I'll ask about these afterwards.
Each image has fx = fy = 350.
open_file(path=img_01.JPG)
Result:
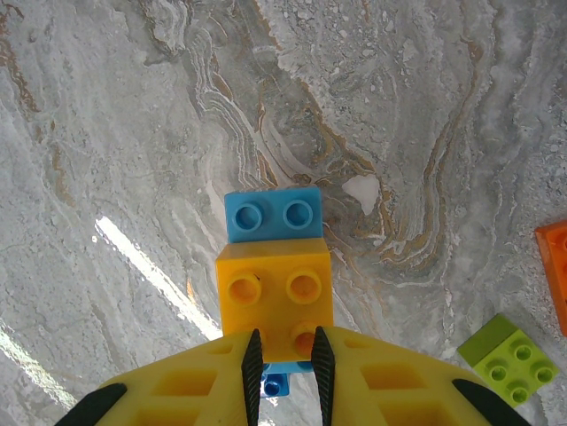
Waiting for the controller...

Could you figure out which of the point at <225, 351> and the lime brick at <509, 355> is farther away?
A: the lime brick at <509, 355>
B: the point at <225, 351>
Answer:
A: the lime brick at <509, 355>
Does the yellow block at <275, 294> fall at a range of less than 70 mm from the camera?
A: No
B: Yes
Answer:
A: No
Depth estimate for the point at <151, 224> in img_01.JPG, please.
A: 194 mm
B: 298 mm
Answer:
A: 194 mm
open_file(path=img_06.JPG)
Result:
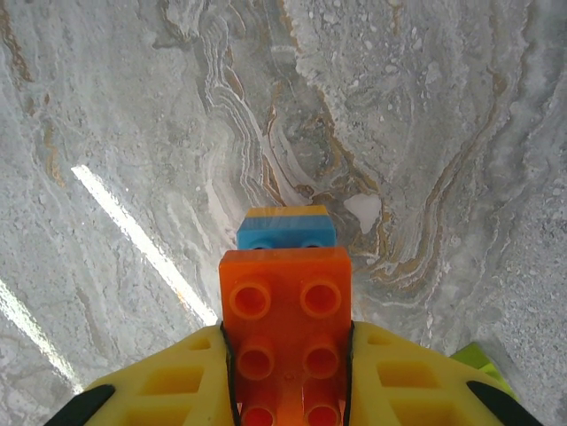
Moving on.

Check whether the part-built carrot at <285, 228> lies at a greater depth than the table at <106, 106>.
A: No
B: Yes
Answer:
A: No
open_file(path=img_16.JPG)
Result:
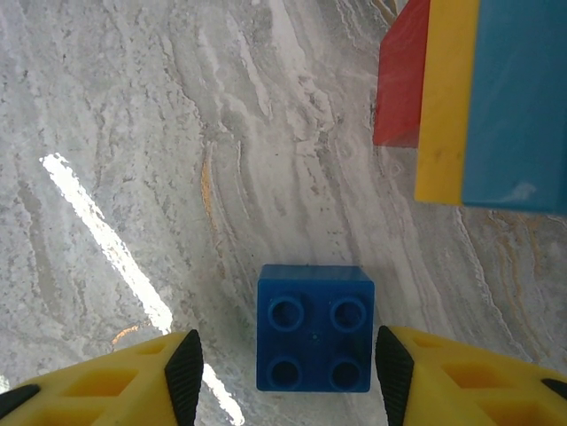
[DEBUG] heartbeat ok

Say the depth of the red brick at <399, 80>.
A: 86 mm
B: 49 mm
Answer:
A: 86 mm
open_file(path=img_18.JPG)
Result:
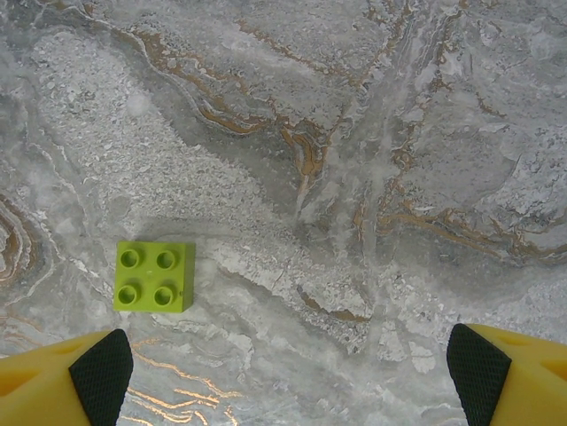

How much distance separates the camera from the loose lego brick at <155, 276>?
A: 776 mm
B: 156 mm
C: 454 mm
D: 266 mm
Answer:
B: 156 mm
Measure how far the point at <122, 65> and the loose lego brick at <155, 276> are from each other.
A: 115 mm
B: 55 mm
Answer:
A: 115 mm
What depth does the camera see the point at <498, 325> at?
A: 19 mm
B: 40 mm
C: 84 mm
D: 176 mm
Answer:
D: 176 mm
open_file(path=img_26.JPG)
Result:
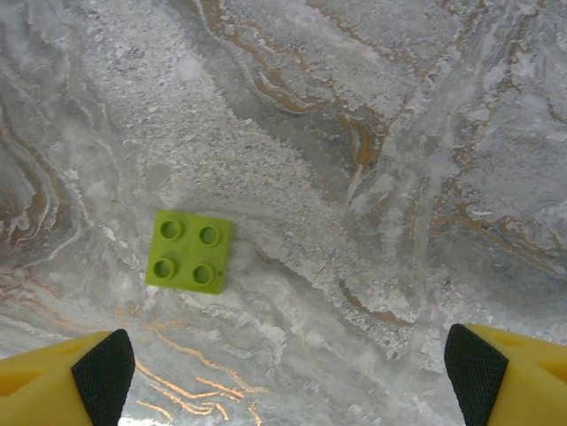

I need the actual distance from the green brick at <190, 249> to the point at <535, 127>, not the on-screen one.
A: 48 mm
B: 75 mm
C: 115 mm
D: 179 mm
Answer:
D: 179 mm
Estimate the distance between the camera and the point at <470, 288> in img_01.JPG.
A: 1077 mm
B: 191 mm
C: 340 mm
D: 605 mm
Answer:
B: 191 mm
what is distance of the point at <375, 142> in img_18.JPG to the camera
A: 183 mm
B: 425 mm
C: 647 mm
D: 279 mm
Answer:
A: 183 mm
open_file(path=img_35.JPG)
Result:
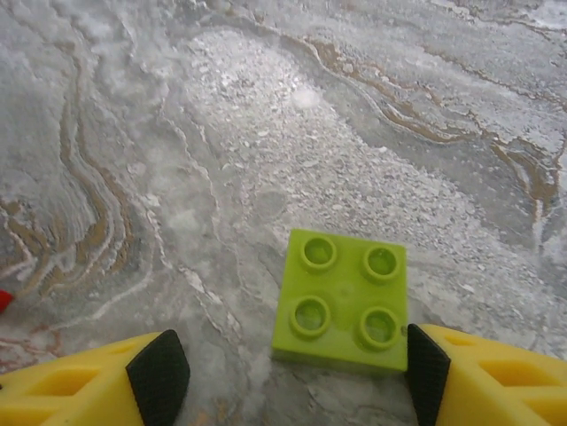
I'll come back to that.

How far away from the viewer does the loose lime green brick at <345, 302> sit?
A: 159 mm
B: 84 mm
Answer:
B: 84 mm
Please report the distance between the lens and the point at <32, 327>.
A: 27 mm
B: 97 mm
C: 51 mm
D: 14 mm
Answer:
B: 97 mm
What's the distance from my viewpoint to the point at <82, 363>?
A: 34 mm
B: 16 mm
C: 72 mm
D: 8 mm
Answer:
C: 72 mm
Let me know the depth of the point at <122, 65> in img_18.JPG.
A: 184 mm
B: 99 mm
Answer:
A: 184 mm
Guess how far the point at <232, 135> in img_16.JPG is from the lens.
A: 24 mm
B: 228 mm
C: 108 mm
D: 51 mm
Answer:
C: 108 mm
